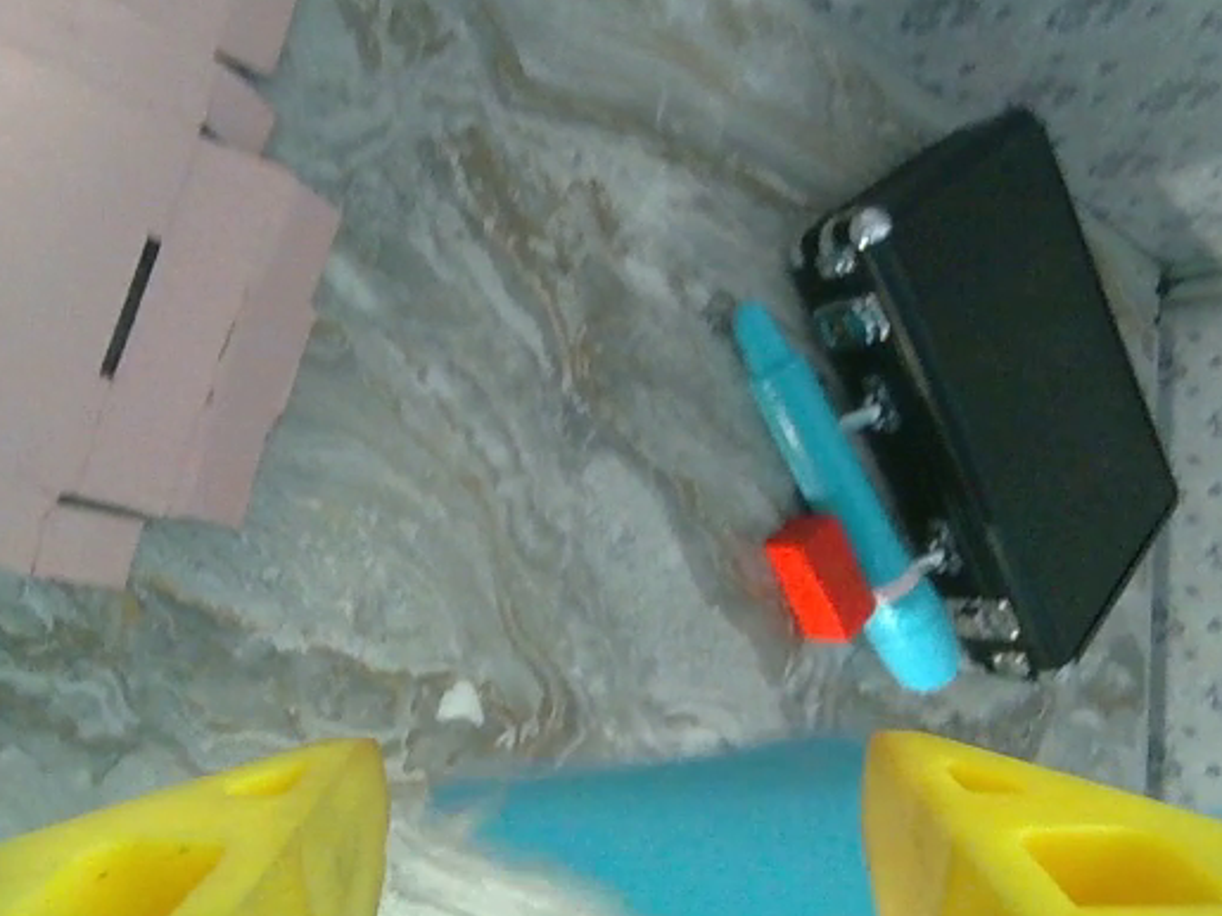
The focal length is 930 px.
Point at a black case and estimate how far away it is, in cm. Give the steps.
Position in the image: (952, 290)
Edges: (904, 165), (1088, 636)
Apparent size = sqrt((1088 - 904)^2 + (636 - 165)^2) = 506 px
Actual size ≈ 29.8 cm
Distance = focal length * actual size / apparent size = 930 * 29.8 / 506 = 54.8 cm
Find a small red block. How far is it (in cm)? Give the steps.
Position in the image: (819, 575)
Edges: (791, 520), (850, 639)
Apparent size = sqrt((850 - 791)^2 + (639 - 520)^2) = 133 px
Actual size ≈ 6.8 cm
Distance = focal length * actual size / apparent size = 930 * 6.8 / 133 = 47.5 cm
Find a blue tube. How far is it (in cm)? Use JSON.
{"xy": [909, 634], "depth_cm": 49.8}
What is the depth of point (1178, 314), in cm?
85.0
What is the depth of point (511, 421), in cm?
41.2
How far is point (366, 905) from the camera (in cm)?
8.7
